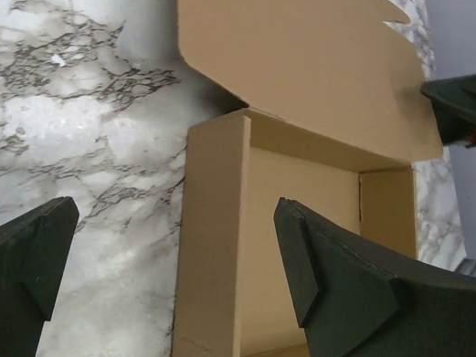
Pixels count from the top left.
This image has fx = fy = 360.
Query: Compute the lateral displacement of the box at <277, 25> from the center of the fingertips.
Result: right 7.4cm
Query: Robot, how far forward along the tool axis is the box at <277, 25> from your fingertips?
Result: 17.8cm
